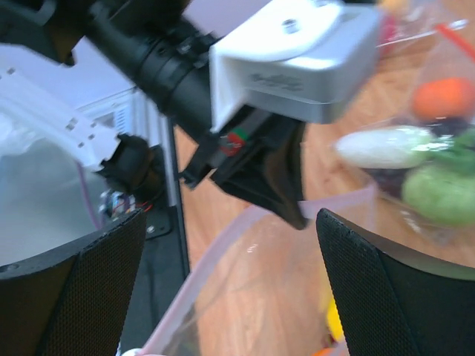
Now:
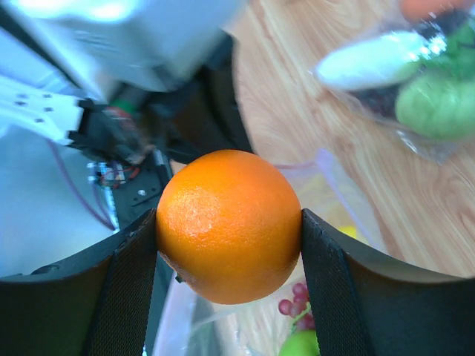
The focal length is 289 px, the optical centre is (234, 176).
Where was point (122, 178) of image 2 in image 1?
[132, 212]
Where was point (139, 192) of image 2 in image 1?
[148, 229]
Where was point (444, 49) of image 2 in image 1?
[448, 146]
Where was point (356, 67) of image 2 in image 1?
[371, 149]
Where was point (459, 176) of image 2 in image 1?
[458, 263]
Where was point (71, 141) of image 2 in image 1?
[101, 168]
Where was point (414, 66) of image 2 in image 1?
[421, 155]
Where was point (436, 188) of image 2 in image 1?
hidden
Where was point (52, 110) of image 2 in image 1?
[94, 138]
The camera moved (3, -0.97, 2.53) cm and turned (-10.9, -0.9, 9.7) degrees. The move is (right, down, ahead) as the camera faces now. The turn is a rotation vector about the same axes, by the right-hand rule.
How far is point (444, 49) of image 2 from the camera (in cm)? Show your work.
Same point in image 1: (448, 146)
Lens distortion: small
With the camera's turn undone = (448, 146) rotated by (10.9, 0.9, -9.7) degrees = (453, 49)
Shift in x = 453 - 444 = 9 px, too small to triangulate
Depth by eye ~ 28.3 cm
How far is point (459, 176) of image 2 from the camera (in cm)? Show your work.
Same point in image 1: (458, 263)
Lens distortion: small
With the camera's turn undone = (458, 263) rotated by (10.9, 0.9, -9.7) degrees = (466, 168)
Shift in y = 168 - 176 = -8 px, too small to triangulate
Depth by eye ~ 35.9 cm
